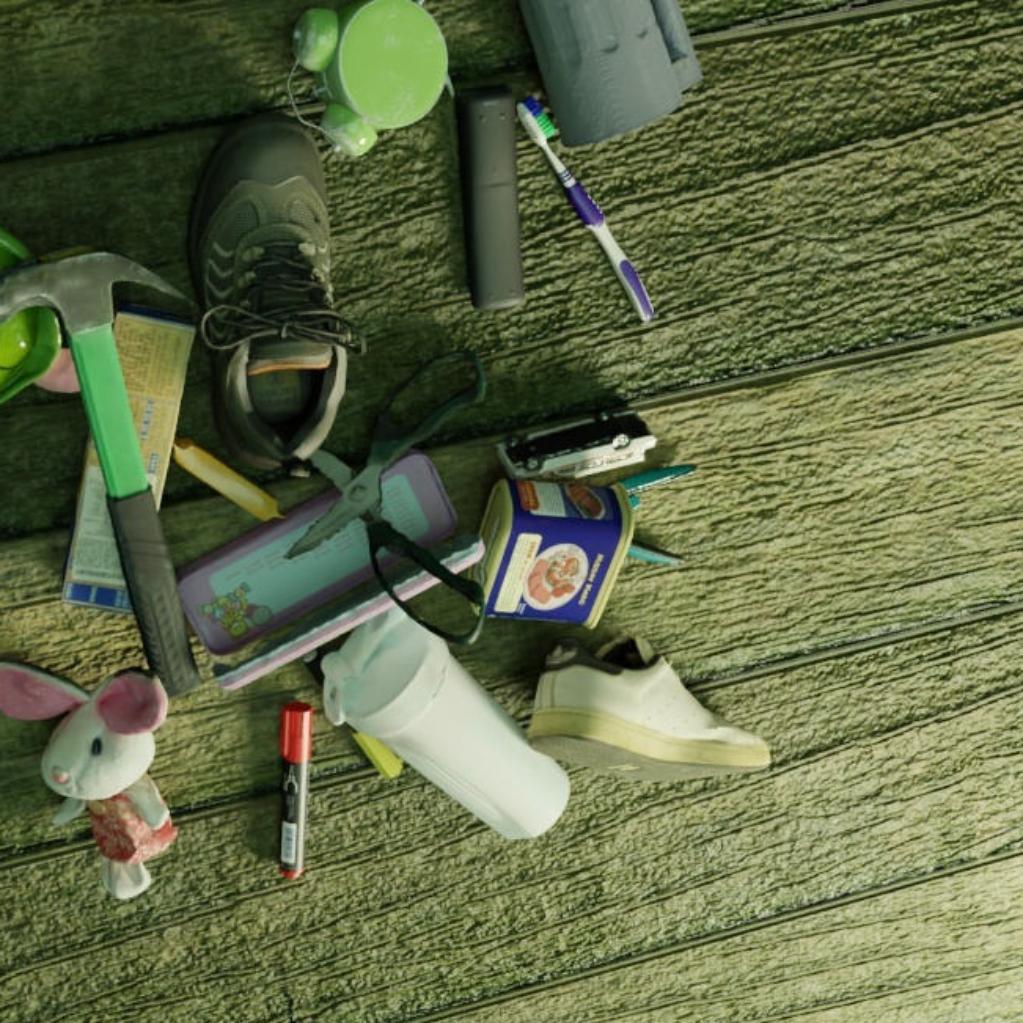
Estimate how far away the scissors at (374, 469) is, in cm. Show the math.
Opposite edges: (449, 352), (449, 643)
Actual size across the view: about 20.3 cm
Apparent size = 643 - 352 = 291 px
Focal length: about 1440 px
Depth = focal length * actual size / apparent size = 1440 * 20.3 / 291 = 100.5 cm
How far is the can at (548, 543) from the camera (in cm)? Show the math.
Opposite edges: (480, 536), (633, 536)
Actual size across the view: about 11.3 cm
Apparent size = 633 - 480 = 153 px
Depth = focal length * actual size / apparent size = 1440 * 11.3 / 153 = 106.4 cm
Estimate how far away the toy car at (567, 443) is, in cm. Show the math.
Opposite edges: (504, 468), (651, 430)
Actual size across the view: about 11.2 cm
Apparent size = sqrt((651 - 504)^2 + (468 - 430)^2) = 152 px
Depth = focal length * actual size / apparent size = 1440 * 11.2 / 152 = 106.1 cm
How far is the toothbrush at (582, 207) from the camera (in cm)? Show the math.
Opposite edges: (524, 99), (648, 323)
Actual size across the view: about 18.1 cm
Apparent size = sqrt((648 - 524)^2 + (323 - 99)^2) = 256 px
Depth = focal length * actual size / apparent size = 1440 * 18.1 / 256 = 101.8 cm
